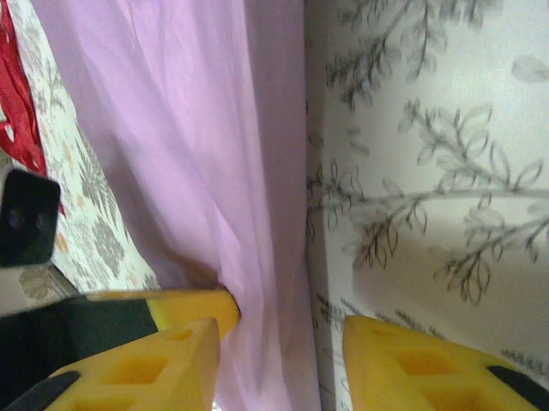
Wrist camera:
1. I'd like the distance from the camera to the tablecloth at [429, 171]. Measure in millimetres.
That's 75 mm.
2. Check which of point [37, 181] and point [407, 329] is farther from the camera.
It's point [37, 181].
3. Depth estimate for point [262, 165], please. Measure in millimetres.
It's 95 mm away.
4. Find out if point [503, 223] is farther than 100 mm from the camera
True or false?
false
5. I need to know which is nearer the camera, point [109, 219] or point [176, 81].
Point [176, 81] is the nearer one.
